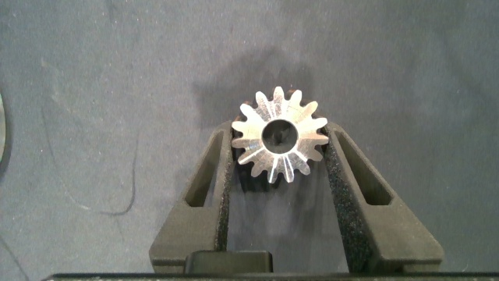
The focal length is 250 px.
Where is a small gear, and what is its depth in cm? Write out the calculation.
Position in the image: (279, 140)
Opposite edges: (277, 87), (281, 172)
Span in pixels = sqrt((281 - 277)**2 + (172 - 87)**2) = 85 px
Real span ~ 3.8 cm
Distance from the camera = focal length * real span / span in pixels = 250 * 3.8 / 85 = 11.2 cm
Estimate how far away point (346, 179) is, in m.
0.087
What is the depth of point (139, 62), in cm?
12.8
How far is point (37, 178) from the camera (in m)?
0.141
